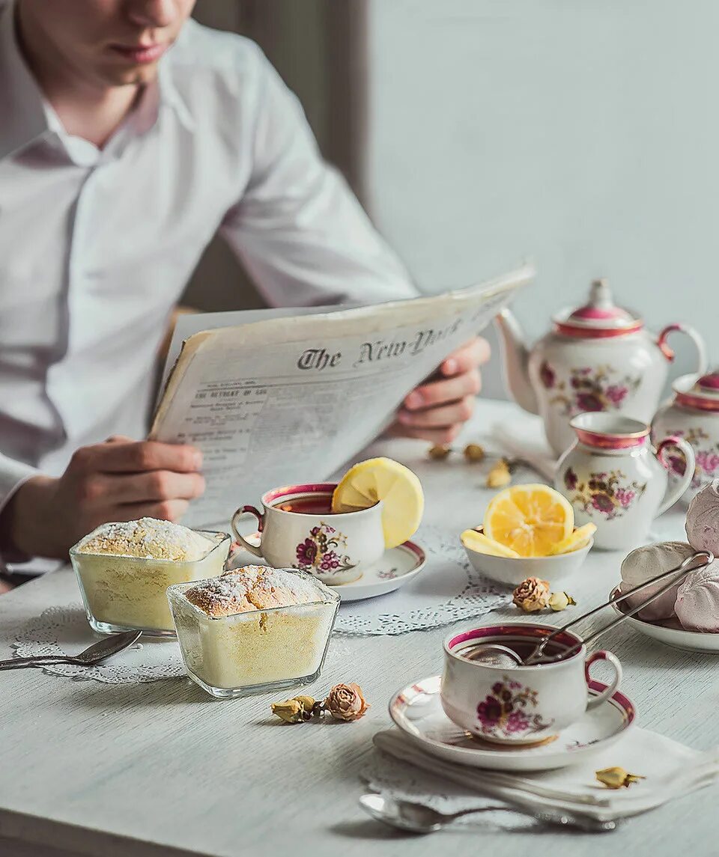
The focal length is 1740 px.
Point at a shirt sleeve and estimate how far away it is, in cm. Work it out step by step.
Pixel: (305, 218)
Edges: (261, 57), (347, 302)
Apparent size = √((347 − 261)² + (302 − 57)²) = 260 px
True size ≈ 29.9 cm
Depth = focal length × true size / apparent size = 1740 × 29.9 / 260 = 200.1 cm
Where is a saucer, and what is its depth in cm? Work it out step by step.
Pixel: (505, 757)
Edges: (393, 720), (619, 737)
Apparent size = √((619 − 393)² + (737 − 720)²) = 227 px
True size ≈ 14.1 cm
Depth = focal length × true size / apparent size = 1740 × 14.1 / 227 = 108.1 cm
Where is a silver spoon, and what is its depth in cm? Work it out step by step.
Pixel: (442, 819)
Edges: (359, 804), (614, 822)
Apparent size = √((614 − 359)² + (822 − 804)²) = 256 px
True size ≈ 15.0 cm
Depth = focal length × true size / apparent size = 1740 × 15.0 / 256 = 102.0 cm
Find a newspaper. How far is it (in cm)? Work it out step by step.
Pixel: (306, 386)
Edges: (152, 438), (532, 273)
Apparent size = √((532 − 152)² + (438 − 273)²) = 414 px
True size ≈ 34.9 cm
Depth = focal length × true size / apparent size = 1740 × 34.9 / 414 = 146.7 cm
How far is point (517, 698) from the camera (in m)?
1.046
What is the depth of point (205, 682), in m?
1.155
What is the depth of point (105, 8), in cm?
157.7
